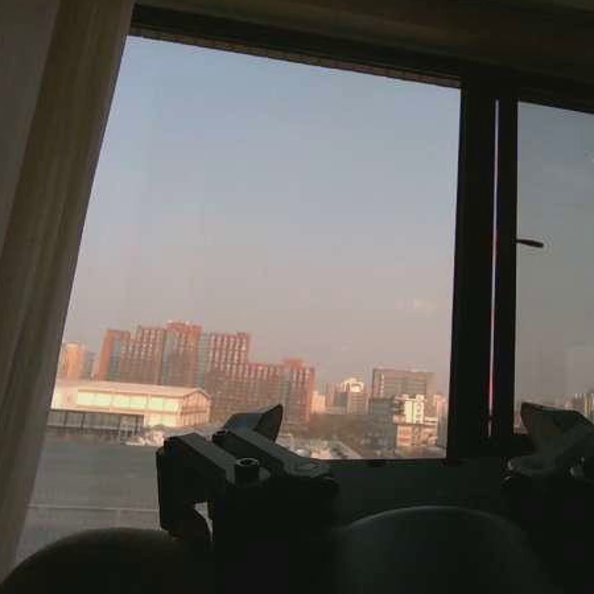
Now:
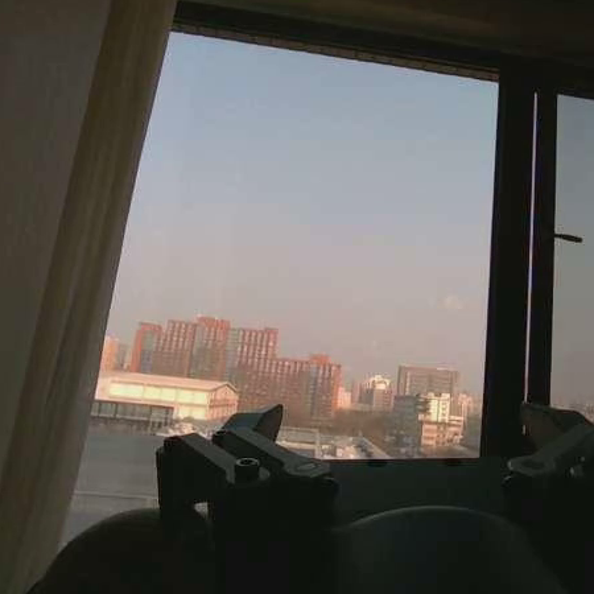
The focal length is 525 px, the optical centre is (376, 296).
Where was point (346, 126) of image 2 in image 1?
[312, 133]
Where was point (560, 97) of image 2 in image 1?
[520, 104]
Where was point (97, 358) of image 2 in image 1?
[61, 369]
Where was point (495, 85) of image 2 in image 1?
[457, 91]
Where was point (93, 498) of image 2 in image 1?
[58, 511]
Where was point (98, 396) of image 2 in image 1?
[63, 405]
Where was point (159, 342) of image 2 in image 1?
[127, 349]
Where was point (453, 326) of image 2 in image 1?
[421, 329]
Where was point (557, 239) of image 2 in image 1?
[519, 244]
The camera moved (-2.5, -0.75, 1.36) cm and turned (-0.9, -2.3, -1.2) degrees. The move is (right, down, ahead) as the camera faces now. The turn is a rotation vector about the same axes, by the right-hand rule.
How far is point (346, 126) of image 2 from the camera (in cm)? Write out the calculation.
Match in image 1: (312, 133)
Lens distortion: small
Without the rotation = (312, 133) rotated by (0.9, 2.3, 1.2) degrees = (337, 123)
Disparity in x = 337 - 346 = -9 px, too small to triangulate
Depth ~ 130.5 cm
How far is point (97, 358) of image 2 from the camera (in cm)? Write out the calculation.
Match in image 1: (61, 369)
Lens distortion: small
Without the rotation = (61, 369) rotated by (0.9, 2.3, 1.2) degrees = (88, 353)
Disparity in x = 88 - 97 = -9 px, too small to triangulate
Depth ~ 102.5 cm
